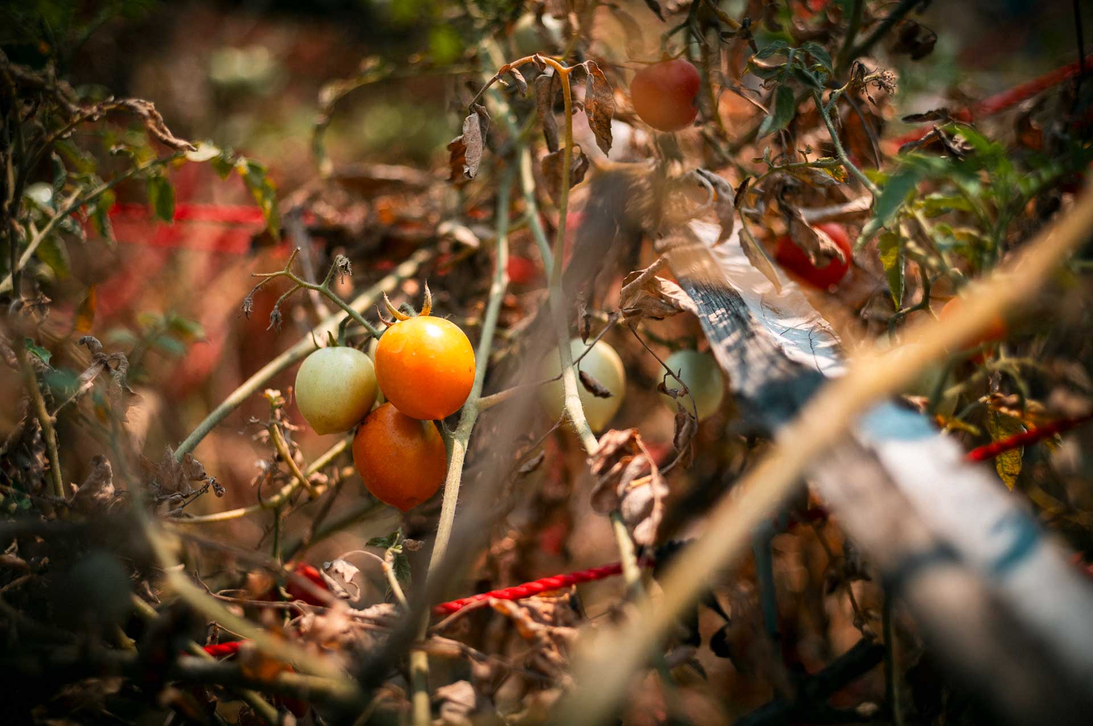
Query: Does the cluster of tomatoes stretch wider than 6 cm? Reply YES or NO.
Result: YES
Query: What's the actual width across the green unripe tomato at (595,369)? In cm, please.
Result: 4.5
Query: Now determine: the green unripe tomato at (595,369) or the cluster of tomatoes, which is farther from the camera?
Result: green unripe tomato
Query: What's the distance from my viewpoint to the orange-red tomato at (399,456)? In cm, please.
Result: 34.5
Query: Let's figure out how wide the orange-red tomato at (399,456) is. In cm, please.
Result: 4.1
